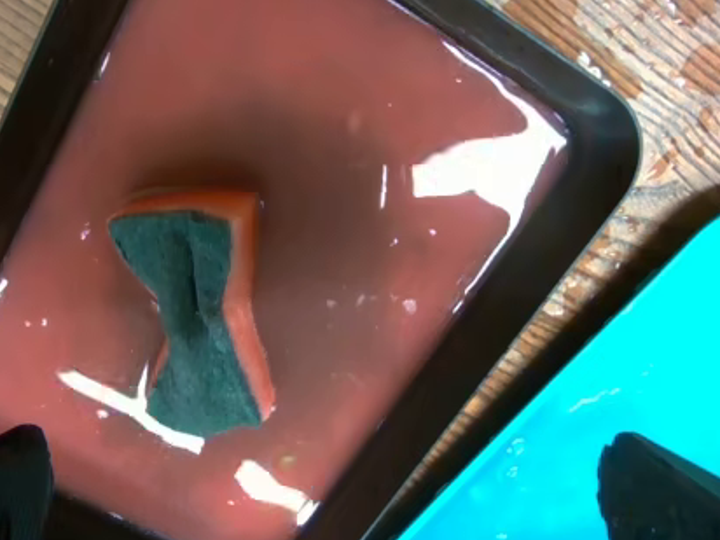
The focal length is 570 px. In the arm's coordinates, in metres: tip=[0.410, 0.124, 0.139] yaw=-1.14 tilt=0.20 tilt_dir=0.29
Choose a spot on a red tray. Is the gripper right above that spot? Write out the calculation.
Red tray: pixel (343, 203)
Going straight down, the gripper lands at: (315, 250)
Error right in the picture ≈ 0.011 m
Error up in the picture ≈ 0.019 m
Picture right, in the arm's axes = (cos(yaw), sin(yaw)) = (cos(-1.14), sin(-1.14)) = (0.418, -0.909)
Picture up, in the arm's axes = (-sin(yaw), cos(yaw)) = (0.909, 0.418)
Move = error right × picture right + error up × picture up = 0.011 × (0.418, -0.909) + 0.019 × (0.909, 0.418) = (0.022, -0.002) m
Goal = tip + move = (0.410, 0.124) + (0.022, -0.002) = (0.432, 0.122) m
Length of the move = √(0.022² + (-0.002)²) = 0.022 m
Lined up (within 0.02 m)? 0.022 ≥ 0.02, so no
